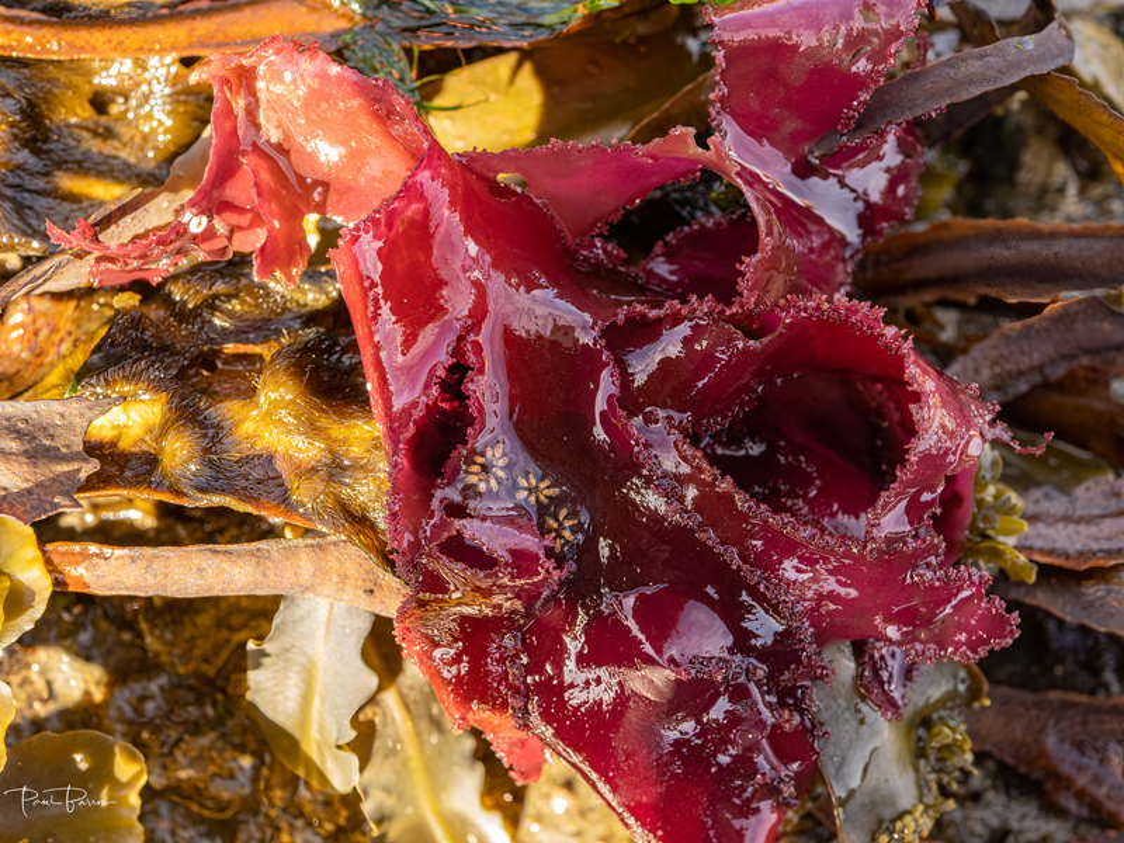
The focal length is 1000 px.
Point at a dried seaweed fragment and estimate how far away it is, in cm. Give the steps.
Position in the image: (229, 571)
Endpoints: (47, 565), (403, 587)
Size in pixels = sqrt((403 - 47)^2 + (587 - 565)^2) = 357 px
True size ≈ 4.8 cm
Distance = focal length * true size / size in pixels = 1000 * 4.8 / 357 = 13.4 cm
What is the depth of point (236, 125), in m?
0.114
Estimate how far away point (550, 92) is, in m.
0.146
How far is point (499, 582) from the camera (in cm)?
10.7
